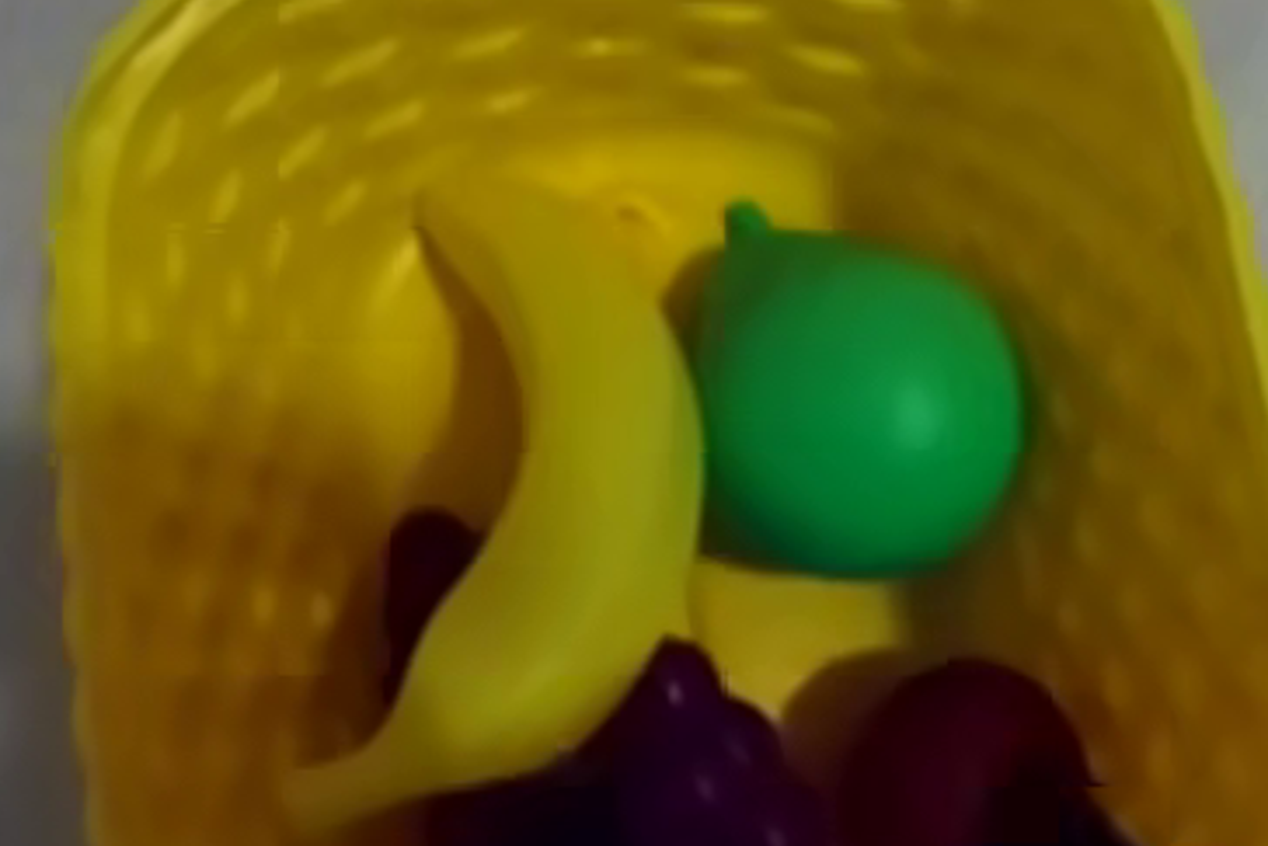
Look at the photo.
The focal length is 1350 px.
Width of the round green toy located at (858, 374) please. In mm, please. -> That'd be about 68 mm.
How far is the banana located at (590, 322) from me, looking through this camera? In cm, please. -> About 26.3 cm from the camera.
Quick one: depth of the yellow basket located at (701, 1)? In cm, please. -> Approximately 26.6 cm.
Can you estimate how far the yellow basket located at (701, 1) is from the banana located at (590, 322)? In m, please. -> That's roughly 0.070 m.
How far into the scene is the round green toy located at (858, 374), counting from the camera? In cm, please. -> Depth: 25.7 cm.
